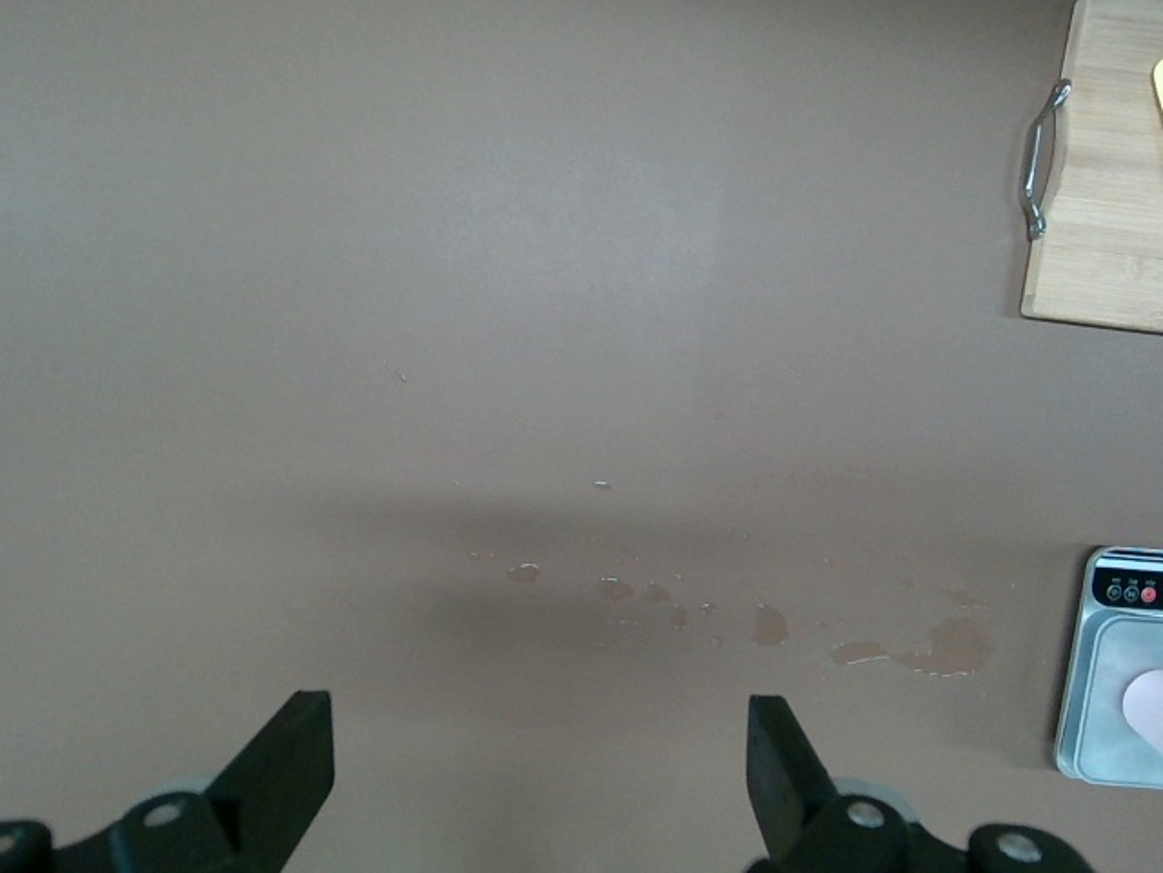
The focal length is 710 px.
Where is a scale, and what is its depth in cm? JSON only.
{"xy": [1113, 701], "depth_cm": 56.8}
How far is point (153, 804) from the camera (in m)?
0.104
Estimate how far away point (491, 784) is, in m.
0.601
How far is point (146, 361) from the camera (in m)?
0.546
